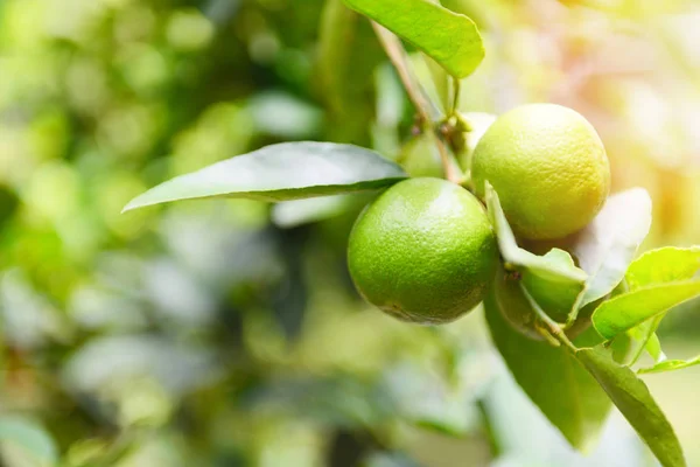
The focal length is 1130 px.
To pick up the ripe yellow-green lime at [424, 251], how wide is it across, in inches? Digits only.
1.9
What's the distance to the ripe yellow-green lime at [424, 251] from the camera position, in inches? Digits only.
14.0
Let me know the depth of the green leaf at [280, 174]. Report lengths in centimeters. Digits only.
35.3
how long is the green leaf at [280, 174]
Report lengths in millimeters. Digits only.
87
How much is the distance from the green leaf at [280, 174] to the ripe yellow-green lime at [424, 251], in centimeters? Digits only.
5.1
